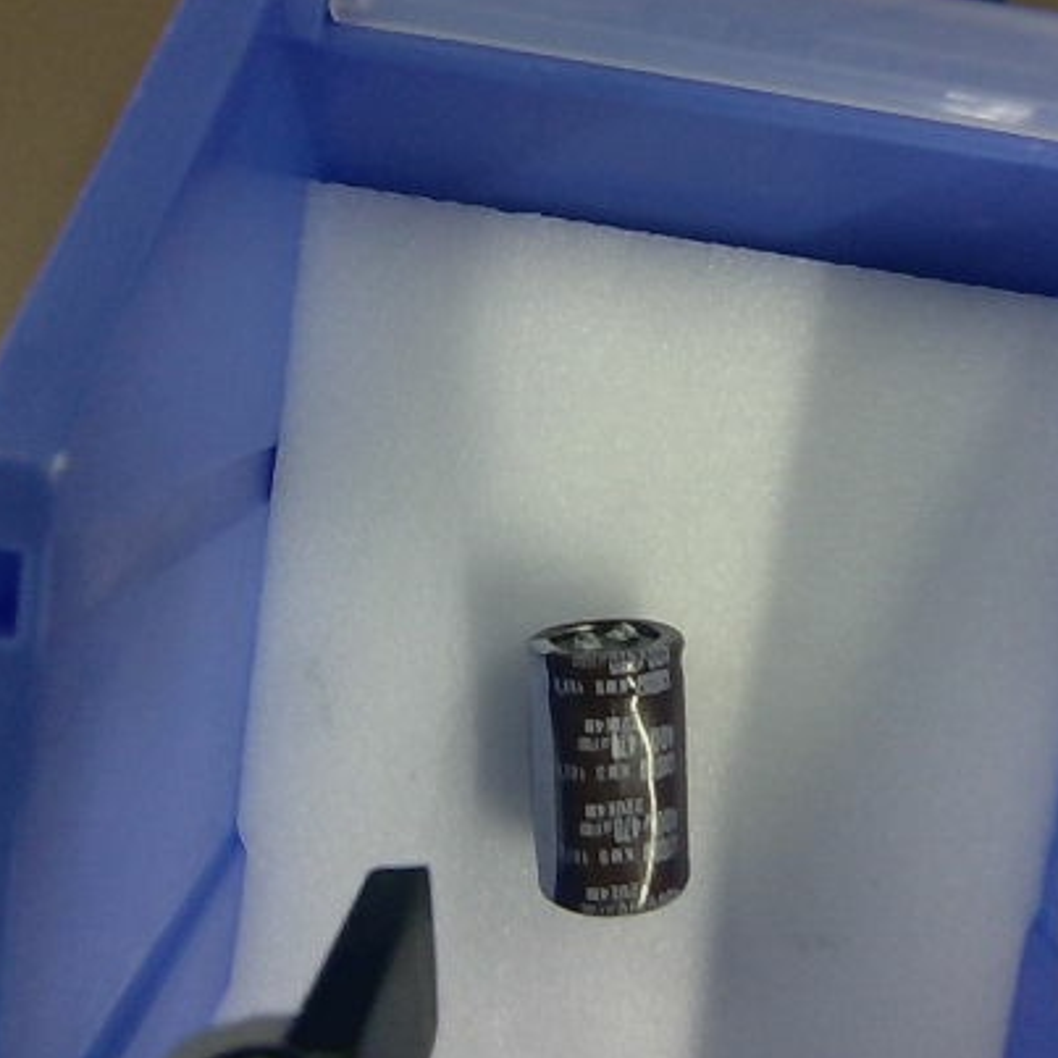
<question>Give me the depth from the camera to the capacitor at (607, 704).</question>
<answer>roughly 0.225 metres</answer>
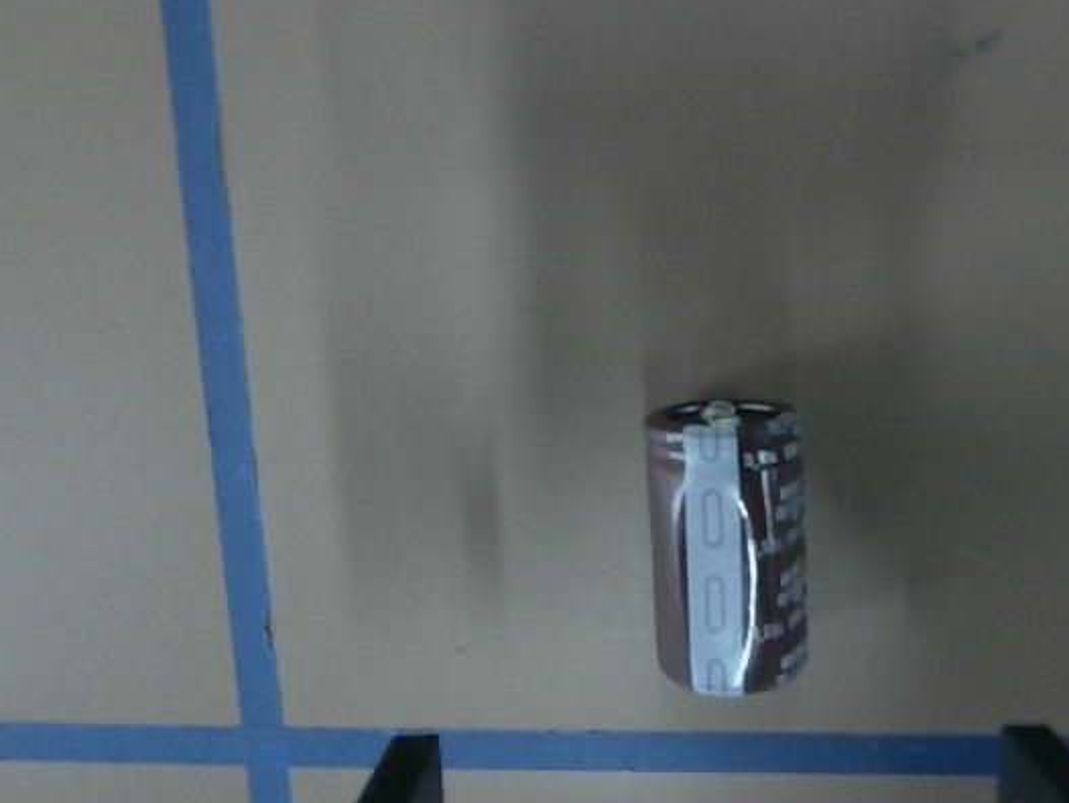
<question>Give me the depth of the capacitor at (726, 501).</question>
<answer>roughly 0.168 metres</answer>
